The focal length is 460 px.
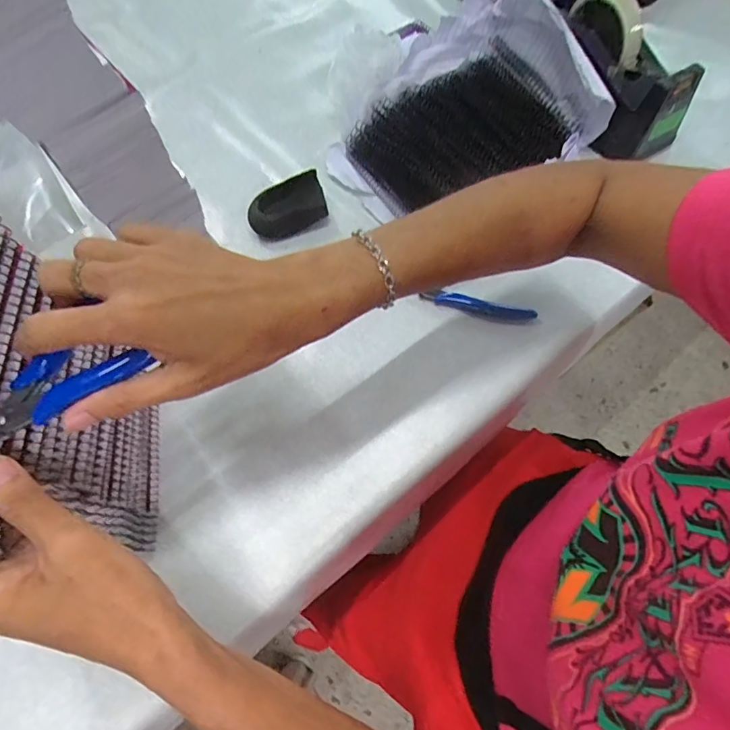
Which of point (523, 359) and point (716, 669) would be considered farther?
point (523, 359)

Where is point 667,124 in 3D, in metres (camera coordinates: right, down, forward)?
(0.316, -0.251, 0.486)

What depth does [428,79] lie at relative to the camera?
0.554 m

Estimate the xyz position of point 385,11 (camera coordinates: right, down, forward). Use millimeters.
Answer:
(31, -533, 701)

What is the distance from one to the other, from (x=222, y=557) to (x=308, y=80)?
0.596 meters

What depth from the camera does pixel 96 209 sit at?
0.393 meters

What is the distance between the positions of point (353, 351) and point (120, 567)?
269mm

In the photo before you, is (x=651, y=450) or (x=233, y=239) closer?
(x=651, y=450)

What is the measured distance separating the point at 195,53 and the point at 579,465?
2.580ft

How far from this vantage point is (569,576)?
34.0 cm

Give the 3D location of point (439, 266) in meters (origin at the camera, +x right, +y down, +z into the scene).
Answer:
(0.045, -0.060, 0.282)

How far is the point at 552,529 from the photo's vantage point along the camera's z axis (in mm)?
468

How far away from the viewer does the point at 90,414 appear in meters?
0.236

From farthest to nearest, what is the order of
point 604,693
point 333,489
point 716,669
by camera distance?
point 333,489
point 604,693
point 716,669

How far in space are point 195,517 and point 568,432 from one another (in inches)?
44.45

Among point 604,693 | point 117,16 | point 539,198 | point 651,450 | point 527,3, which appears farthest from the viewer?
point 117,16

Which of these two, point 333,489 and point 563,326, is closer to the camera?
point 333,489

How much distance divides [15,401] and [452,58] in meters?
0.587

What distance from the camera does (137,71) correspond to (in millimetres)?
669

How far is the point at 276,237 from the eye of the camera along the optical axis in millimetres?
518

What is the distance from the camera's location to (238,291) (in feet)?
0.785

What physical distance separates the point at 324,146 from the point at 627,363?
43.55 inches

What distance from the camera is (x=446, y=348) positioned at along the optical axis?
0.441 meters
